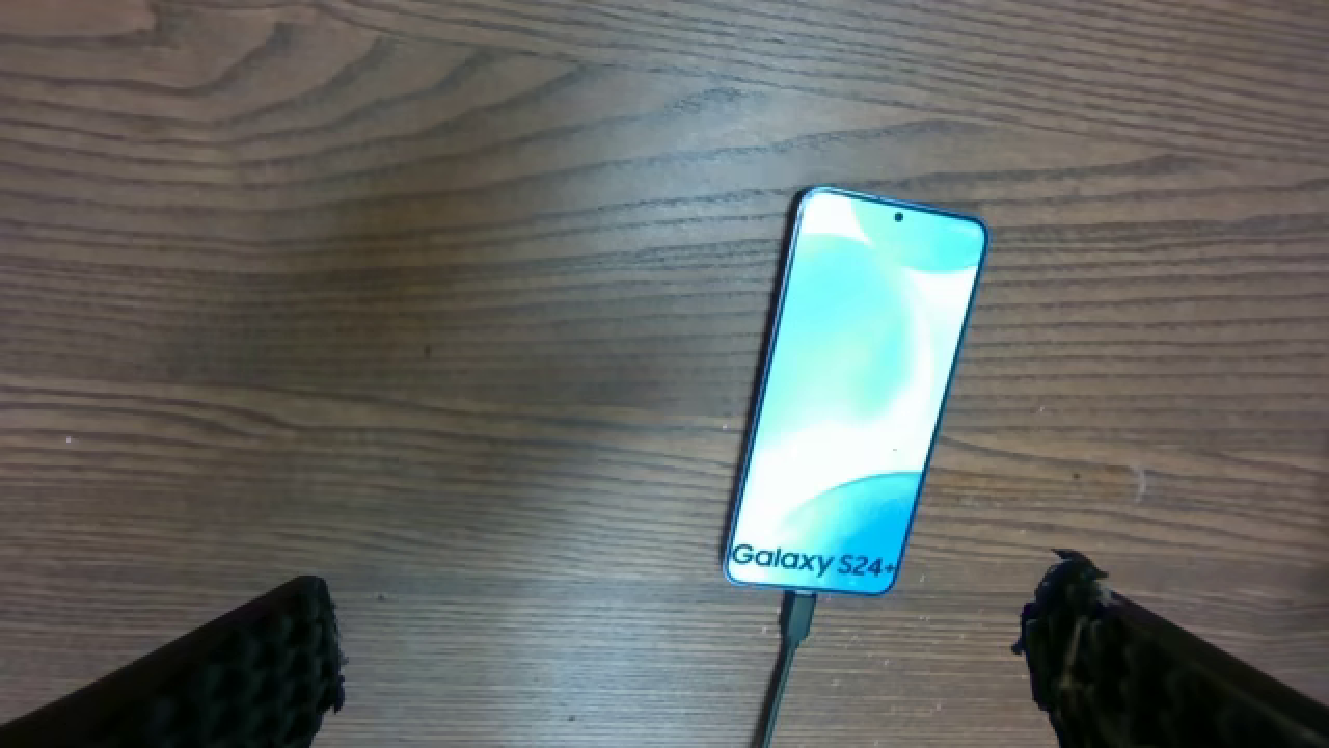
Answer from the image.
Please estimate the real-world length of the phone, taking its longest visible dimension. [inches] 6.2 inches.
